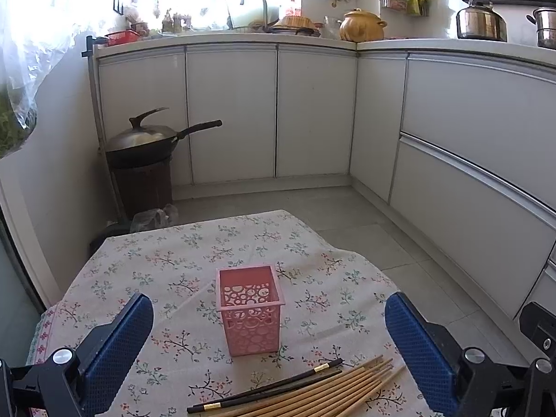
What's the minimum gripper opening that fits around the light pink holder?
6.9 cm

How far from the fanned chopsticks at column 294, row 415 is the light pink holder at column 251, row 313?
13.5 cm

